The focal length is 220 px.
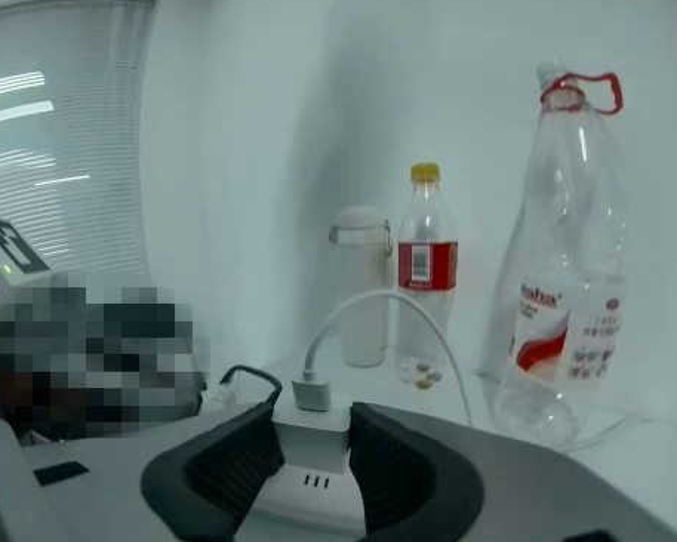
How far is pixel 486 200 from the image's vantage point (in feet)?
0.73

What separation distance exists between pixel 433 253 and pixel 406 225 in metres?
0.04

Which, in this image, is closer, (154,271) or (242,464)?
(242,464)

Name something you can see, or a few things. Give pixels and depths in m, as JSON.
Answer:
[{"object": "power strip", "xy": [299, 490], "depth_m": 0.118}, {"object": "white charger", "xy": [314, 445], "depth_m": 0.084}]

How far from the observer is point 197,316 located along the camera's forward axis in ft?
2.69

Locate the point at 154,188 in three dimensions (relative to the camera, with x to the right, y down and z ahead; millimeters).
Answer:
(-760, -368, 748)

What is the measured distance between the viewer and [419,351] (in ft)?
0.83

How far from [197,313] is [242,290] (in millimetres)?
407

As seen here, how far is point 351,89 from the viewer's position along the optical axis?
28.4 centimetres

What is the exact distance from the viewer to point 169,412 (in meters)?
0.10

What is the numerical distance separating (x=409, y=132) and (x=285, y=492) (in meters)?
0.39

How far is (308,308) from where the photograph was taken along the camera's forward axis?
1.370ft

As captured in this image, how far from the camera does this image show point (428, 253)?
0.21 m

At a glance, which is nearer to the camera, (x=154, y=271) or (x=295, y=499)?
(x=295, y=499)

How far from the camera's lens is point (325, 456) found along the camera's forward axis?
86 mm

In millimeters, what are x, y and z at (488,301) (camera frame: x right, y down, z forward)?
(176, 32, 239)

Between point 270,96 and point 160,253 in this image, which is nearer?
point 270,96

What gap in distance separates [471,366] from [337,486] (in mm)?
222
